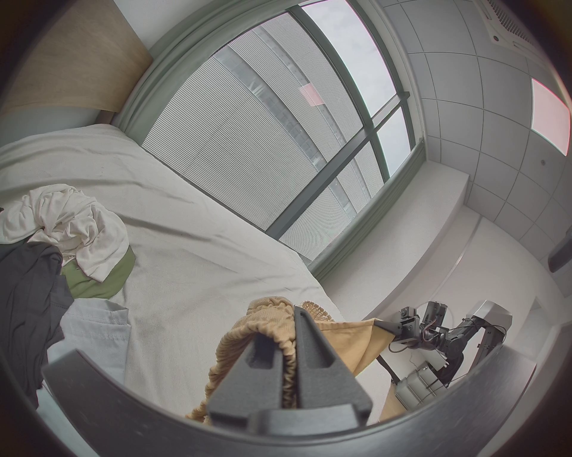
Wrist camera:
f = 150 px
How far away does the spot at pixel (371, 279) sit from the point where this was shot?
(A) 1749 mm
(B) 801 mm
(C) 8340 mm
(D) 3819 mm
A
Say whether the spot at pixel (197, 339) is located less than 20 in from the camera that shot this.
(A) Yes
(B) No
A
